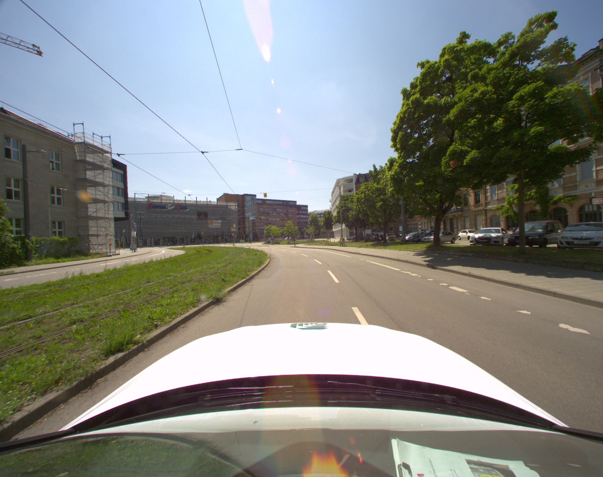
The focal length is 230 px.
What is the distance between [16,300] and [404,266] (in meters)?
13.5

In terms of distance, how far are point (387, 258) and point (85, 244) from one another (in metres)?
28.4

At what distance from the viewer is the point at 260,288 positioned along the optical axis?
22.6 ft

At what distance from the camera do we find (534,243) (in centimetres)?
1354

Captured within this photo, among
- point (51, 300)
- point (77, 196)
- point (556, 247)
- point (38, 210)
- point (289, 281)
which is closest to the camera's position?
point (51, 300)

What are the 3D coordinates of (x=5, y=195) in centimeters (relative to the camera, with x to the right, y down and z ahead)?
(-2552, -353, 1914)

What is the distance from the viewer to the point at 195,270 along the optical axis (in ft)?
33.8

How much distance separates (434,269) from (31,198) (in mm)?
33588

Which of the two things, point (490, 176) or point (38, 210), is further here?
point (38, 210)

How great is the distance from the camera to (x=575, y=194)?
21611 mm

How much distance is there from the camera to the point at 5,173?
1917 cm

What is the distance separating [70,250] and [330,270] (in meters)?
25.1

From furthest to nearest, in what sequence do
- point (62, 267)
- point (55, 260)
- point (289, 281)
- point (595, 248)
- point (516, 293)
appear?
point (55, 260) → point (62, 267) → point (595, 248) → point (289, 281) → point (516, 293)

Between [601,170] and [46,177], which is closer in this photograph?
[601,170]

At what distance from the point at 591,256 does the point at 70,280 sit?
20135 mm

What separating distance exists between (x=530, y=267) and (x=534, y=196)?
23624 millimetres

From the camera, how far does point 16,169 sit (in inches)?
787

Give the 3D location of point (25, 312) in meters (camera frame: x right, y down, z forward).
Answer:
(-5.54, 1.46, 4.46)

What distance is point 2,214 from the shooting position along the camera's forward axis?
54.1 ft

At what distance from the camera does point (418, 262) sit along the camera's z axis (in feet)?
41.2

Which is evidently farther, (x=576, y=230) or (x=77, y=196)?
(x=77, y=196)

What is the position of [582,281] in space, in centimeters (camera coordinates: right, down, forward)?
(747, 119, 609)

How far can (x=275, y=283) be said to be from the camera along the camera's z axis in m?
7.69
